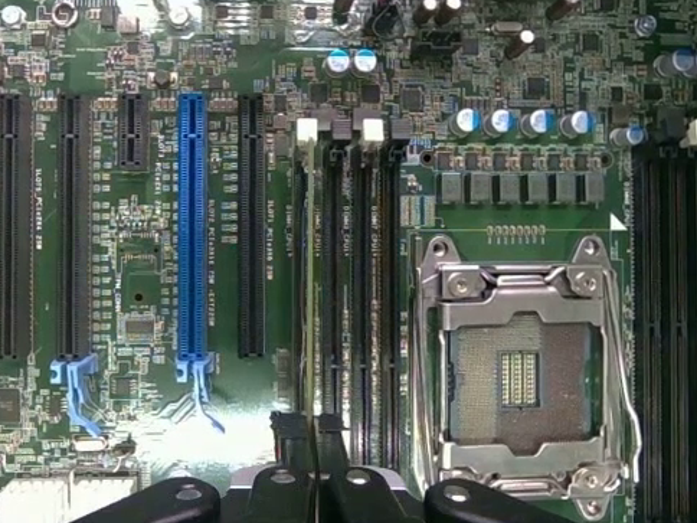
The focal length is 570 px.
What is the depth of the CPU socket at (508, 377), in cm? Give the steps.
Actual size: about 7.9 cm
Opposite edges: (410, 377), (628, 379)
Size in the image = sqrt((628 - 410)^2 + (379 - 377)^2) = 218 px
Distance = focal length * actual size / size in the image = 570 * 7.9 / 218 = 20.7 cm
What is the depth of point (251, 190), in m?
0.200
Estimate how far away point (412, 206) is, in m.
0.203
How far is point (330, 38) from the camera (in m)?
0.203
